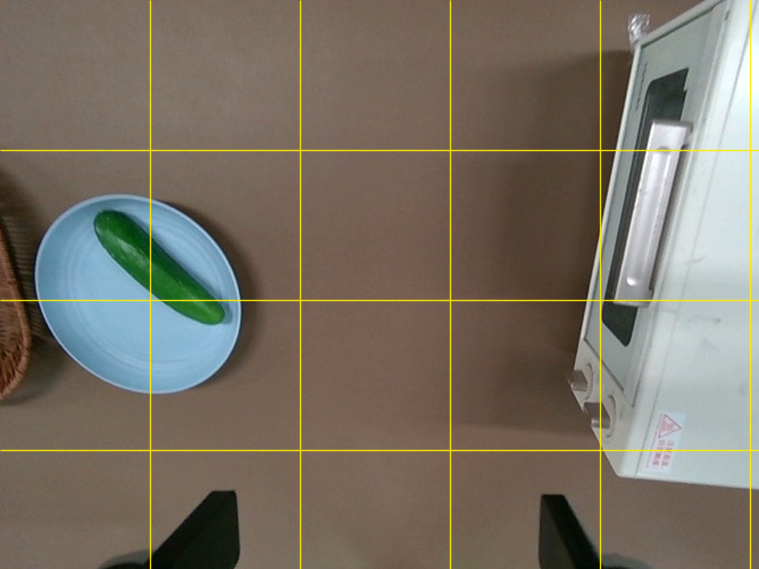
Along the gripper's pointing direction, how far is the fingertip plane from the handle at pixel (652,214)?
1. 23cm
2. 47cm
1
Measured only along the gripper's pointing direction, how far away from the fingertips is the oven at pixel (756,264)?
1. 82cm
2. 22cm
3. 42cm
2
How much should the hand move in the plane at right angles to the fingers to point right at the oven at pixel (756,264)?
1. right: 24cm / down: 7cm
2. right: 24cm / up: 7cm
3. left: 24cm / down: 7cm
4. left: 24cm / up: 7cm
2
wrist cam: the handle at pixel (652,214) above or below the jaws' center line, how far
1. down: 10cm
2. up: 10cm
2
